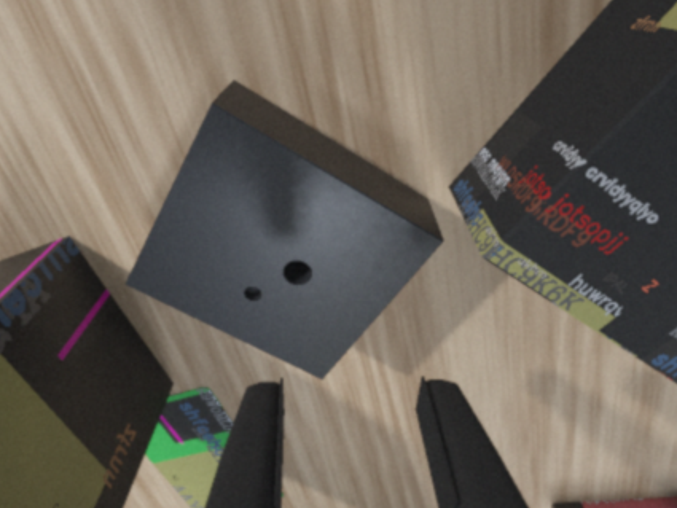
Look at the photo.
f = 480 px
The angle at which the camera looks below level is 60 degrees.
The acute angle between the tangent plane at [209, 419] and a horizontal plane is 0 degrees.
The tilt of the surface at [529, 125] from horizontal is 90 degrees.
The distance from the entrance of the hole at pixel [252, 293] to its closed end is 0.4 cm.
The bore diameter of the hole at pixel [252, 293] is 0.6 cm.
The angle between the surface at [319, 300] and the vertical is 90 degrees.
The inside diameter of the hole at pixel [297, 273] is 0.9 cm.
